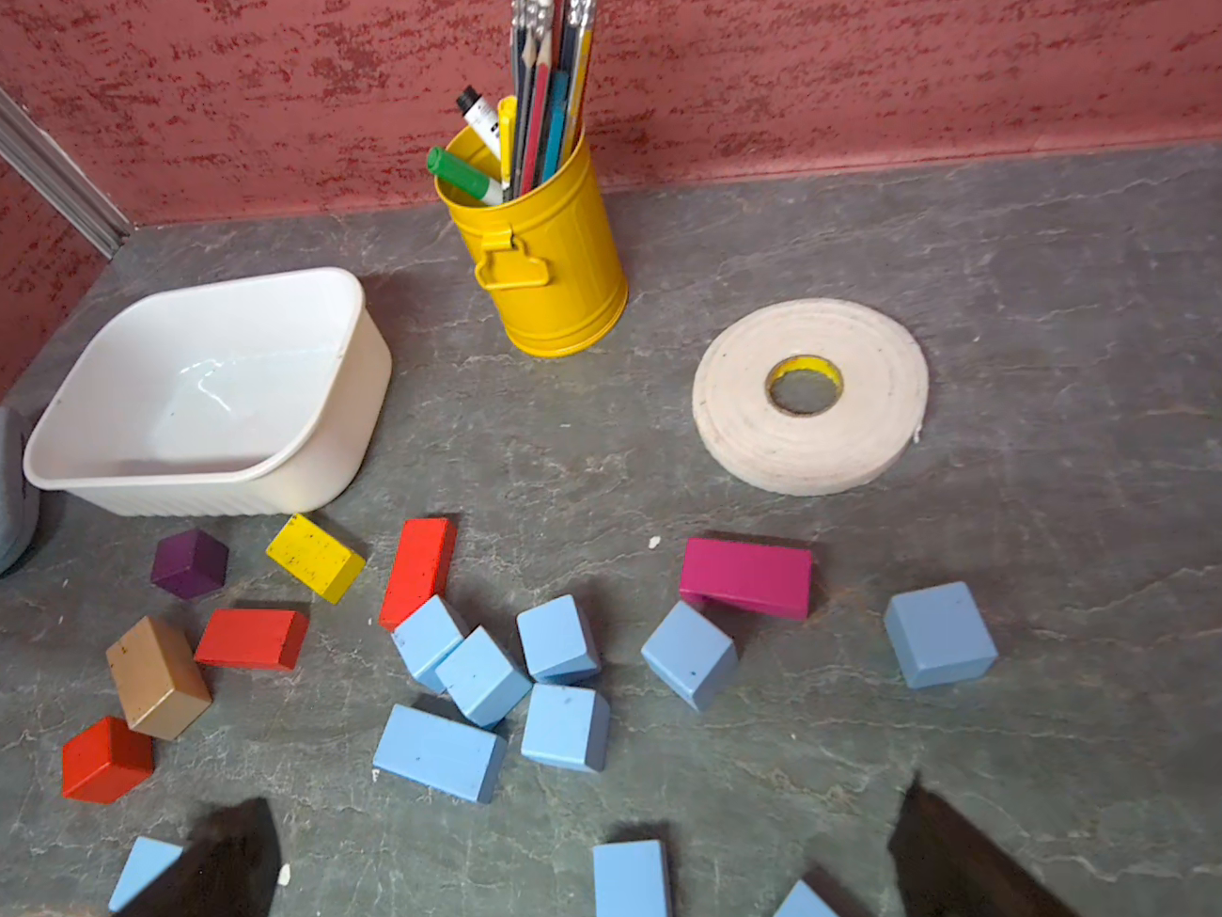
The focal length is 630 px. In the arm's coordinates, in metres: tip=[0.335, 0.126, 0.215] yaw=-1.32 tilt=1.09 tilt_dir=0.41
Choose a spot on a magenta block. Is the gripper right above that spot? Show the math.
Magenta block: at (743, 575)
Going straight down, the gripper lands at: (726, 912)
Offset right in the image: about 0.025 m
Offset up in the image: about 0.128 m
Image right, in the arm's axes = (cos(yaw), sin(yaw)) = (cos(-1.32), sin(-1.32)) = (0.248, -0.969)
Image up, in the arm's axes = (-sin(yaw), cos(yaw)) = (0.969, 0.248)
Move = offset right * image right + offset up * image up = 0.025 * (0.248, -0.969) + 0.128 * (0.969, 0.248) = (0.130, 0.008) m
New position = tip + move = (0.335, 0.126) + (0.130, 0.008) = (0.465, 0.134) m
Length of the move = sqrt(0.130^2 + 0.008^2) = 0.130 m
Lined up (within 0.02 m)? 0.130 >= 0.02, so no
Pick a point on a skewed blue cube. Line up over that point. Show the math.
Skewed blue cube: at (937, 629)
Going straight down, the gripper lands at: (726, 912)
Offset right in the image: about 0.098 m
Offset up in the image: about 0.089 m
Image right, in the arm's axes = (cos(yaw), sin(yaw)) = (cos(-1.32), sin(-1.32)) = (0.248, -0.969)
Image up, in the arm's axes = (-sin(yaw), cos(yaw)) = (0.969, 0.248)
Move = offset right * image right + offset up * image up = 0.098 * (0.248, -0.969) + 0.089 * (0.969, 0.248) = (0.111, -0.073) m
New position = tip + move = (0.335, 0.126) + (0.111, -0.073) = (0.446, 0.053) m
Length of the move = sqrt(0.111^2 + (-0.073)^2) = 0.133 m
Lined up before moving (within 0.02 m)? 0.133 >= 0.02, so no
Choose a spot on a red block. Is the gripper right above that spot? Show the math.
Red block: at (110, 751)
Going straight down, the gripper lands at: (726, 912)
Offset right in the image: about -0.311 m
Offset up in the image: about 0.066 m
Image right, in the arm's axes = (cos(yaw), sin(yaw)) = (cos(-1.32), sin(-1.32)) = (0.248, -0.969)
Image up, in the arm's axes = (-sin(yaw), cos(yaw)) = (0.969, 0.248)
Move = offset right * image right + offset up * image up = -0.311 * (0.248, -0.969) + 0.066 * (0.969, 0.248) = (-0.013, 0.318) m
New position = tip + move = (0.335, 0.126) + (-0.013, 0.318) = (0.322, 0.444) m
Length of the move = sqrt((-0.013)^2 + 0.318^2) = 0.318 m
Lined up (within 0.02 m)? 0.318 >= 0.02, so no
